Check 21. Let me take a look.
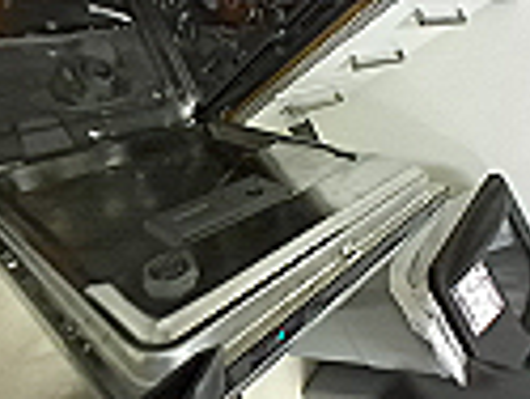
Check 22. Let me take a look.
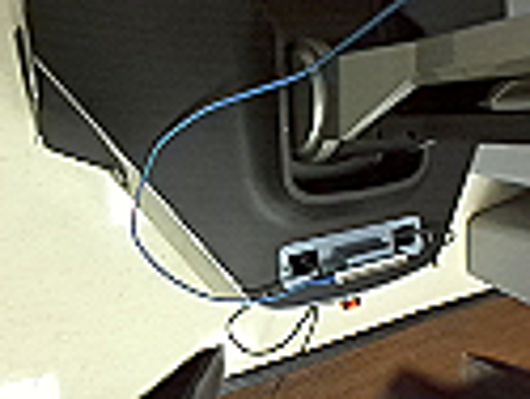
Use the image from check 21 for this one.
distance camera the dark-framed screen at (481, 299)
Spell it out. seventy-three centimetres
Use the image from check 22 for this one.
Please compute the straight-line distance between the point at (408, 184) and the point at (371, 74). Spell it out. twenty-one centimetres
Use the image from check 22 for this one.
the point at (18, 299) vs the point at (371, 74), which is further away the point at (18, 299)
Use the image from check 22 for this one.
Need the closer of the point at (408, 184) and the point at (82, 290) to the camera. the point at (408, 184)
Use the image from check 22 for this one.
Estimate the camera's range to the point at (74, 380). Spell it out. seventy-three centimetres
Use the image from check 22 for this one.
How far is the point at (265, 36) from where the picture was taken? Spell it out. forty-one centimetres
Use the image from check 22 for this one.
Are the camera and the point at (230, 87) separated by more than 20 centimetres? yes
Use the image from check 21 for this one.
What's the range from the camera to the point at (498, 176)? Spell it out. ninety-six centimetres
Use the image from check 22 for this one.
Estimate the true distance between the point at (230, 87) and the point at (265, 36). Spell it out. seven centimetres
